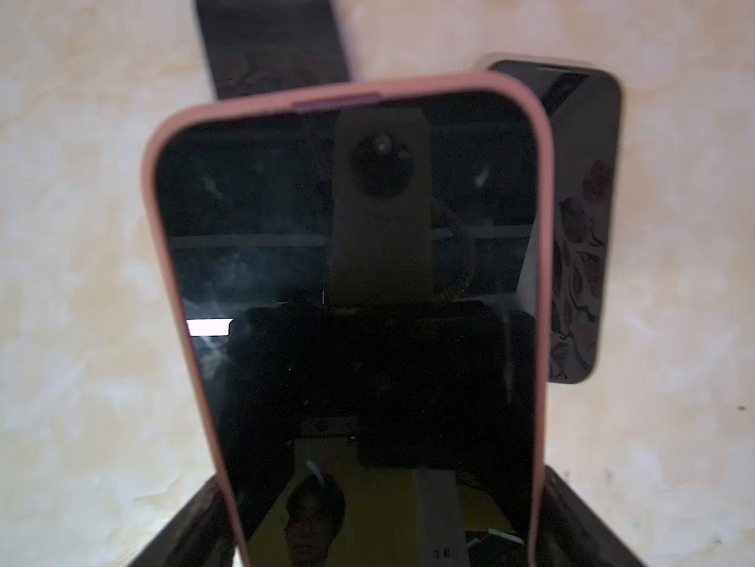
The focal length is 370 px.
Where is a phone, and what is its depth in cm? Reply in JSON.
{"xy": [272, 43], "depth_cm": 18.8}
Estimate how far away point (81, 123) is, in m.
0.20
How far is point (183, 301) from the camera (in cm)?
7.4
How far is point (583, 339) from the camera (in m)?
0.19
